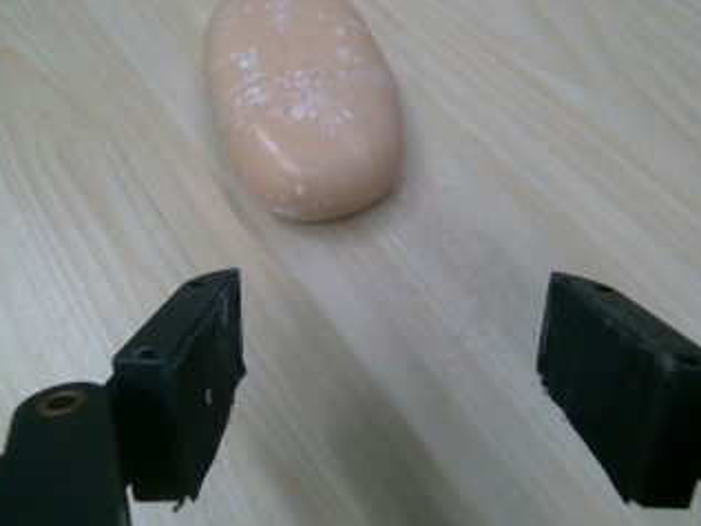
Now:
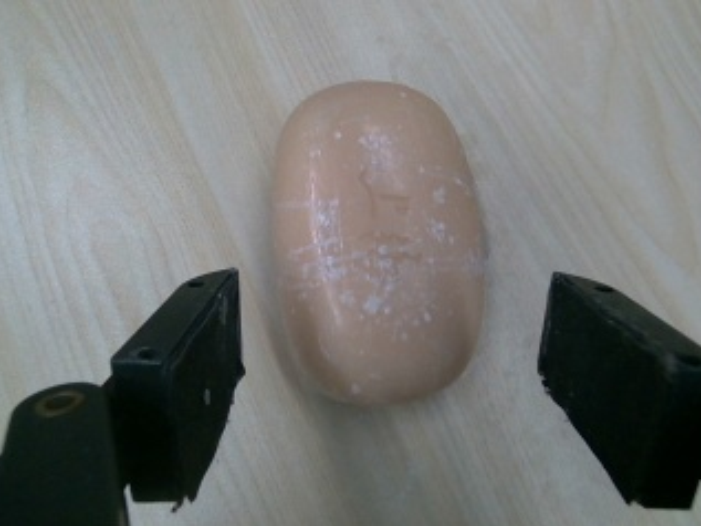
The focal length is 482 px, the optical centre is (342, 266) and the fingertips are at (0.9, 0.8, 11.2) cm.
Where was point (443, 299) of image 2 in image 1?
[359, 100]
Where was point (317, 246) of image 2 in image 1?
[244, 83]
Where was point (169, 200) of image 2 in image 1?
[123, 114]
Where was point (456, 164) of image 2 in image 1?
[349, 12]
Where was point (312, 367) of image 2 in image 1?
[257, 189]
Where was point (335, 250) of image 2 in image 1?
[259, 82]
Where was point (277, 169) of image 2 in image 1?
[206, 52]
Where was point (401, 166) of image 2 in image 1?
[303, 16]
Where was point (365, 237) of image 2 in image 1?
[283, 67]
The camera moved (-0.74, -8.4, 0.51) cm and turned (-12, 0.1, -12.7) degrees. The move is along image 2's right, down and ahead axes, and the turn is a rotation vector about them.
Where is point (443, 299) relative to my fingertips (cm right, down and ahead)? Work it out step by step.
Match in image 1: (359, 100)
Lens distortion: small
Without the rotation = (359, 100) rotated by (12, -0.1, 12.7) degrees = (411, -14)
Shift in y = -14 - 299 = -313 px
Pixels from centre = -14 - 266 = -280 px
Depth = (focal length × move down - pixels from centre × move ahead) / shift = (482 × (-8.4) - (-280) × 0.51) / (-313) = (-4048.8 - (-142.8)) / (-313) = -3906 / (-313) = 12.5 cm
Right of the camera = (x - centre x) × depth / focal length = (443 - 342) × 12.5 / 482 = 2.6 cm
Down from the camera = (y - centre y) × depth / focal length = (299 - 266) × 12.5 / 482 = 0.9 cm
From the fingertips = (right, down, depth) - fingertips = (2.6, 0.9, 12.5) - (0.9, 0.8, 11.2) = (1.7, 0.1, 1.3) cm
Between the fingers? maybe
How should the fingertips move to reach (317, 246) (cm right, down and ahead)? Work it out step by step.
Match in image 1: (244, 83)
Lens distortion: small
Without the rotation = (244, 83) rotated by (12, -0.1, 12.7) degrees = (291, -64)
Shift in y = -64 - 246 = -310 px
Pixels from centre = -64 - 266 = -330 px
Depth = (focal length × move down - pixels from centre × move ahead) / shift = (482 × (-8.4) - (-330) × 0.51) / (-310) = (-4048.8 - (-168.3)) / (-310) = -3880.5 / (-310) = 12.5 cm
Right of the camera = (x - centre x) × depth / focal length = (317 - 342) × 12.5 / 482 = -0.6 cm
Down from the camera = (y - centre y) × depth / focal length = (246 - 266) × 12.5 / 482 = -0.5 cm
From the fingertips = (right, down, depth) - fingertips = (-0.6, -0.5, 12.5) - (0.9, 0.8, 11.2) = (-1.5, -1.3, 1.3) cm
Between the fingers? no
